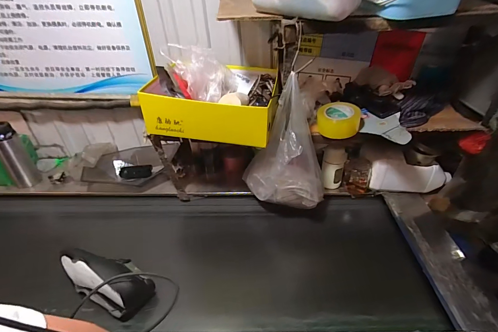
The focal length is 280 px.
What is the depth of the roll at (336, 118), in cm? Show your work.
Edges: (316, 120), (360, 120)
Actual size ~ 13.0 cm
Size in pixels = 360 - 316 = 44 px
Depth = focal length * actual size / size in pixels = 280 * 13.0 / 44 = 82.7 cm
